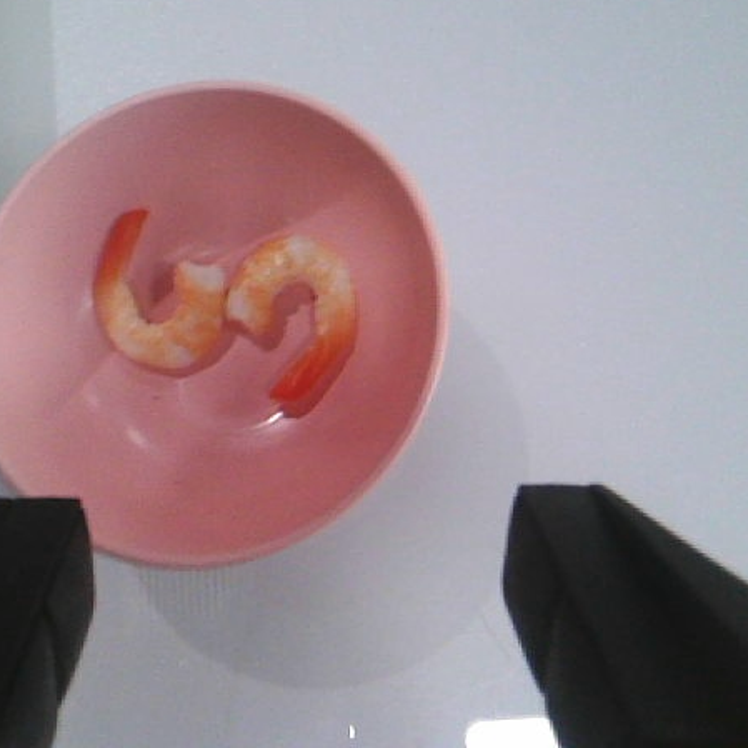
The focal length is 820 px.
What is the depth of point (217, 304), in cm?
27.0
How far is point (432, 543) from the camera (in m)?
0.26
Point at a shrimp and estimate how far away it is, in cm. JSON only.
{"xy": [174, 344], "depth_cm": 27.1}
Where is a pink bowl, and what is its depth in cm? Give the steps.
Pixel: (189, 472)
Edge pixels: (17, 188), (395, 456)
Span in pixels = √((395 − 17)² + (456 − 188)²) = 463 px
Real span ≈ 13.1 cm
Depth = focal length × real span / span in pixels = 820 × 13.1 / 463 = 23.2 cm
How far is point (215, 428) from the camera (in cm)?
26.8
